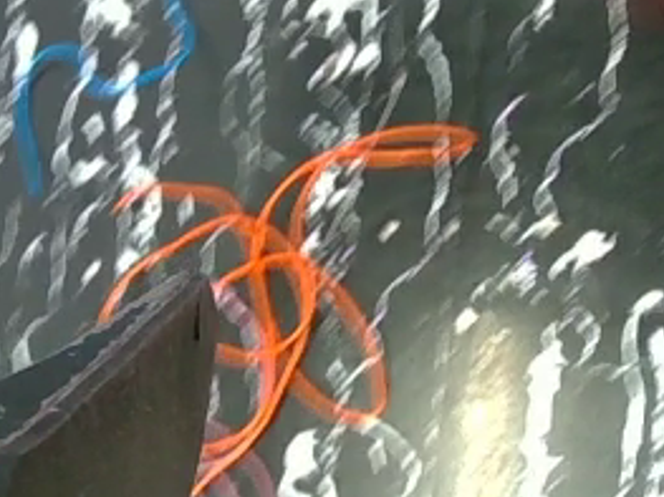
Operator: Depth order question: does the point at (374, 172) come after the point at (660, 71) going away from the camera? (yes/no)
Robot: Yes
Operator: How far is the point at (314, 195) from me, looking through this camera? Roughly is fine.
Robot: It's about 0.42 meters away.
Operator: Camera-to-point at (612, 233) range? Roughly is fine.
Robot: Around 0.36 meters.
Operator: Does the camera see the point at (564, 319) at a greater distance than the point at (31, 409)? (yes/no)
Robot: Yes
Operator: how far away is the point at (541, 470) from the camera in this shot
Roughly is fine.
Robot: Roughly 0.36 meters.
Operator: Between the point at (612, 233) and the point at (660, 71), what's the distance? Roughly is fine.
Robot: My estimate is 0.06 meters.
Operator: Distance from the point at (374, 172) to the point at (314, 195)? Roughly is fine.
Robot: That's roughly 0.03 meters.
